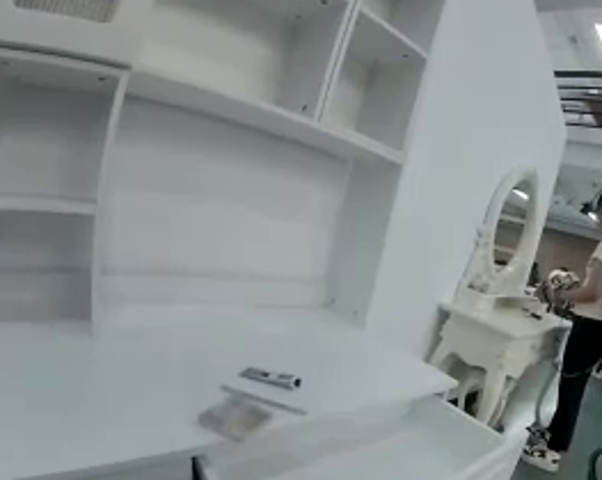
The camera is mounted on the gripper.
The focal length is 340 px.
[request] What's the camera depth reading for the surface at column 431, row 241 (feet)?
[reply] 5
[request] Report the depth value at the surface at column 536, row 314. (in feet)
[reply] 6
[request] Please verify whether the lens is less than 2 ft from the surface at column 438, row 337.
[reply] No.
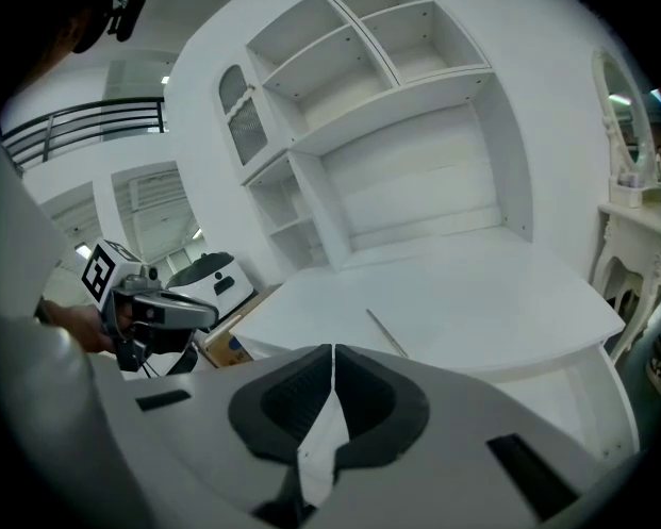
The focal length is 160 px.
[request] What's the camera depth reading for the surface at column 424, row 293 (feet)?
[reply] 1
[request] Report the depth value at the surface at column 253, row 161. (in feet)
[reply] 2
[request] Please verify whether the lens is less than 0.3 ft from the surface at column 270, row 383.
[reply] Yes.
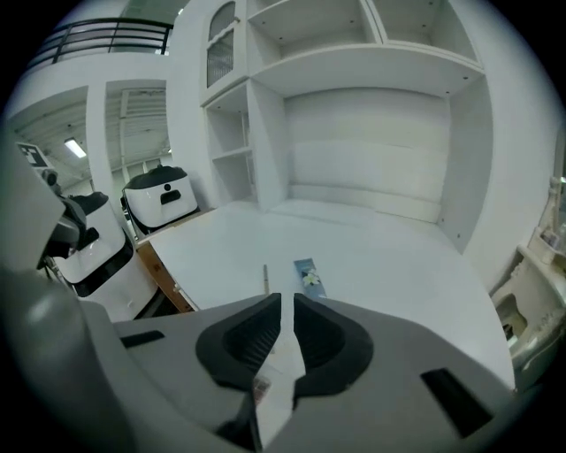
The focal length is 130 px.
[request] Report the depth value at the surface at column 236, row 264. (in feet)
[reply] 1
[request] Please verify whether the lens is less than 3 ft from the surface at column 256, row 111.
[reply] Yes.
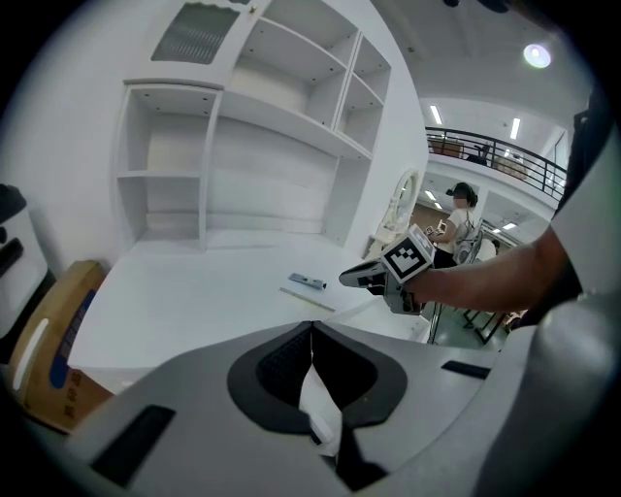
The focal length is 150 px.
[request] Report the depth value at the surface at column 442, row 198. (in feet)
[reply] 11
[request] Please verify whether the lens is less than 1 ft from the surface at column 310, row 209.
[reply] No.
